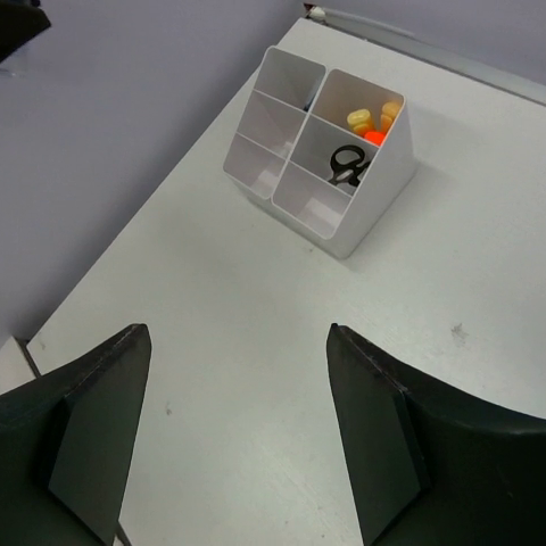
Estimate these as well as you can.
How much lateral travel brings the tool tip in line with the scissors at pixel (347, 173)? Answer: 12.3cm to the right
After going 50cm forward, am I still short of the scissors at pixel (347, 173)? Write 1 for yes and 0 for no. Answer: 0
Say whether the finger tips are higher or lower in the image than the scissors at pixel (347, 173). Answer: lower
